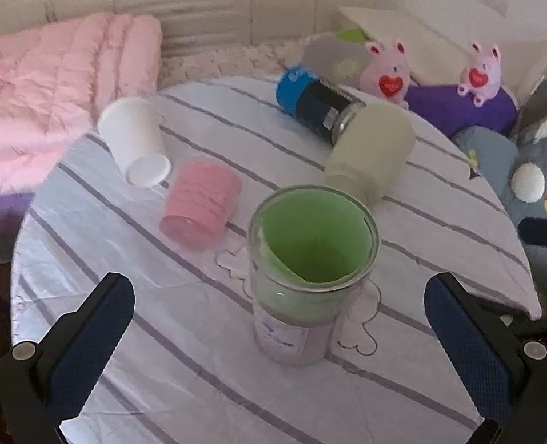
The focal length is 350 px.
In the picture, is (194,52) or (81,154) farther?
(194,52)

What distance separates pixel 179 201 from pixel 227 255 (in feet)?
0.216

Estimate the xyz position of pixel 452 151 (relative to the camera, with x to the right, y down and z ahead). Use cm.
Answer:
(24.0, -8.8, 42.2)

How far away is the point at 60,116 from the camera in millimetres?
746

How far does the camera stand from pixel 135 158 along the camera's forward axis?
1.058ft

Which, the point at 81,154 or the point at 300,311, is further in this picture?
the point at 81,154

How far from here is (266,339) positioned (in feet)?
0.761

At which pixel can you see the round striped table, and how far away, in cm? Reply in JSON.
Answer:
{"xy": [192, 415], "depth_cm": 22.2}

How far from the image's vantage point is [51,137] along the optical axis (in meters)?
0.715

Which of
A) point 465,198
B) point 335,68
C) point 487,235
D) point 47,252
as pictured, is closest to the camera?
point 47,252

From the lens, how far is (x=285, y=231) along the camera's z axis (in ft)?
0.668

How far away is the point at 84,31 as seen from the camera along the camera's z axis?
107.3 centimetres

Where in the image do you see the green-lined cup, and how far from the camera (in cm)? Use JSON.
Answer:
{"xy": [311, 262], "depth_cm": 23.5}

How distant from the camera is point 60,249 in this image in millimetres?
303

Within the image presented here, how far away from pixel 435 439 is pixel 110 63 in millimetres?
1210

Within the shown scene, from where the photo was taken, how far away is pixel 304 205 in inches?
7.66

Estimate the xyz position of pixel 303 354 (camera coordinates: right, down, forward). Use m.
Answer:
(0.020, 0.092, 0.231)

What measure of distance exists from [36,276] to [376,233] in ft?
0.992

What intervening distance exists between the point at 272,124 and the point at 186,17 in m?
1.667
